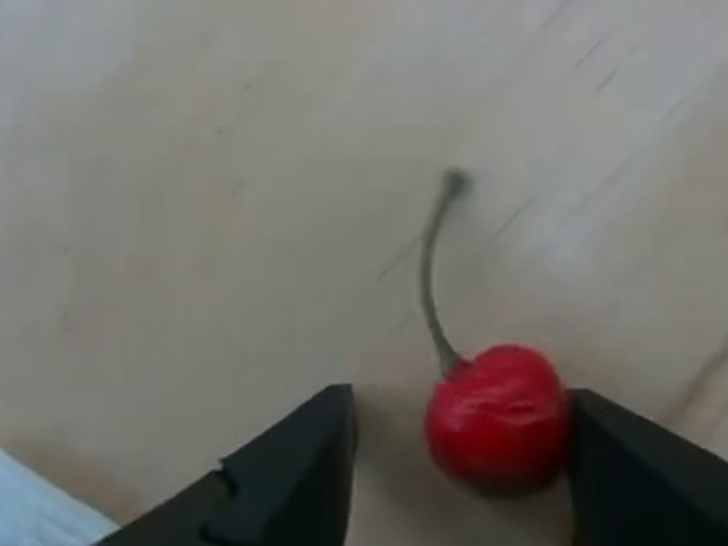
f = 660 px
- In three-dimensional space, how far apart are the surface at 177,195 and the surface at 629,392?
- about 84 mm
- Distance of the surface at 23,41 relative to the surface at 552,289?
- about 97 mm
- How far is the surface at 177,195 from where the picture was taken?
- about 111 mm
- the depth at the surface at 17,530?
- about 107 mm
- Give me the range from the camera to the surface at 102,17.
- about 111 mm
